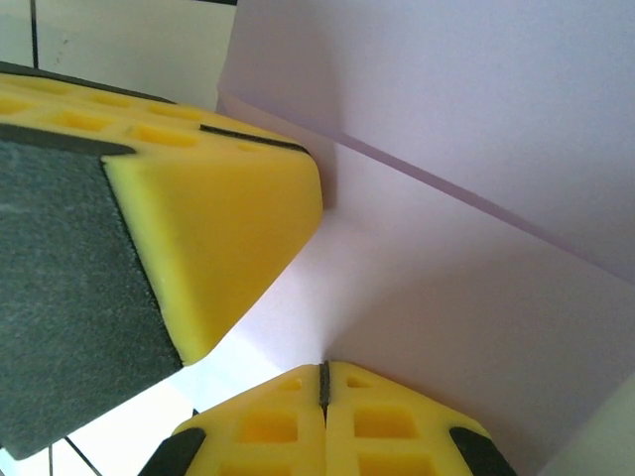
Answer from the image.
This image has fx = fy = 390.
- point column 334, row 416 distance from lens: 7 cm
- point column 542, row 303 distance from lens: 7 cm
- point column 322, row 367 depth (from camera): 9 cm
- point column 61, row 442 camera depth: 20 cm
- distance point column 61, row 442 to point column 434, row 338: 21 cm
